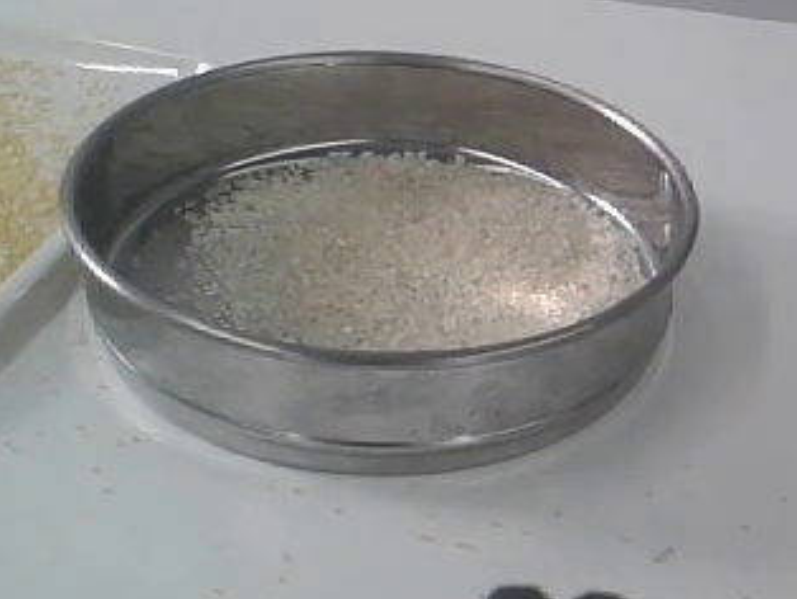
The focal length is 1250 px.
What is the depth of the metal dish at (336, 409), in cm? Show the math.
Actual size: about 18.0 cm
Edges: (82, 262), (684, 262)
Size in pixels = 684 - 82 = 602 px
Distance from the camera = focal length * actual size / size in pixels = 1250 * 18.0 / 602 = 37.4 cm
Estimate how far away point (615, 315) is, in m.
0.371
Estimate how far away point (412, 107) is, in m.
0.512
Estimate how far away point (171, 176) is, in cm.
46.6
